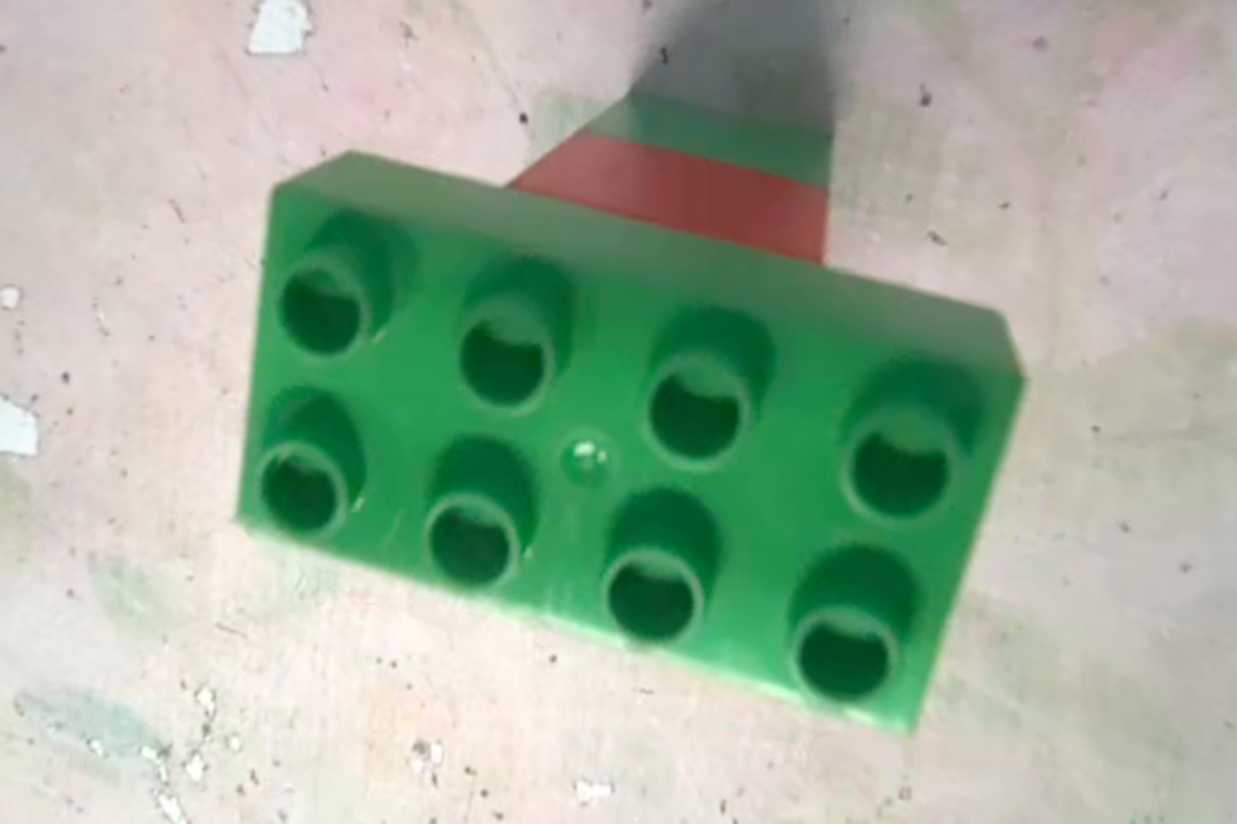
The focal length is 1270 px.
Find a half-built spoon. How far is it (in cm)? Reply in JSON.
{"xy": [626, 417], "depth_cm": 10.1}
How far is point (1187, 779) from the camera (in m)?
0.198
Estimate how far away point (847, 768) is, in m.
0.214
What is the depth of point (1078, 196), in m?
0.179
